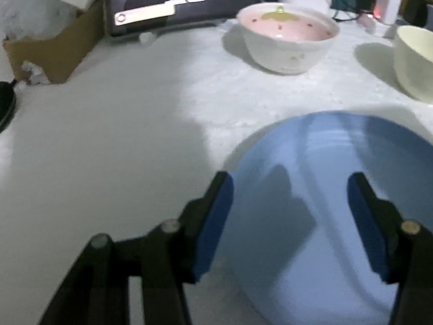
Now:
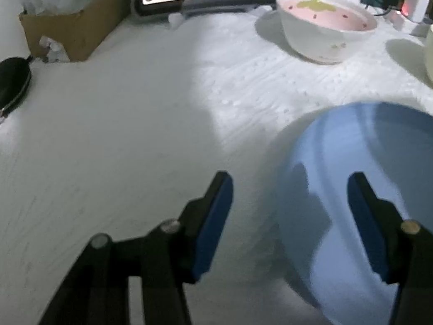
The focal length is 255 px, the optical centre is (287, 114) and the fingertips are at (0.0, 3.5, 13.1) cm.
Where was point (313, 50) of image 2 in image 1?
[274, 62]
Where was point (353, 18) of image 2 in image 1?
[318, 26]
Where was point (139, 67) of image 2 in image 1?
[113, 87]
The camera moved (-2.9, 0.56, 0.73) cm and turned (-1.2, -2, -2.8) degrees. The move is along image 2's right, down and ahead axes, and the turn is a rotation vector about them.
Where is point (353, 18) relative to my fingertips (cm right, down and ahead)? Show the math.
Match in image 1: (318, 26)
Lens distortion: too large to triangulate
Estimated depth ≈ 30.6 cm
Right of the camera ≈ 8.6 cm
Down from the camera ≈ -12.5 cm
From the fingertips = (right, down, depth) - fingertips = (8.6, -12.5, 30.6) - (0.0, 3.5, 13.1) = (8.6, -16.0, 17.5) cm
Between the fingers? no
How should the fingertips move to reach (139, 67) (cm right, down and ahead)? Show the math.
Match in image 1: (113, 87)
Lens distortion: too large to triangulate
Estimated depth ≈ 23.3 cm
Right of the camera ≈ -15.5 cm
Down from the camera ≈ -4.9 cm
From the fingertips = (right, down, depth) - fingertips = (-15.5, -4.9, 23.3) - (0.0, 3.5, 13.1) = (-15.5, -8.4, 10.2) cm
Between the fingers? no
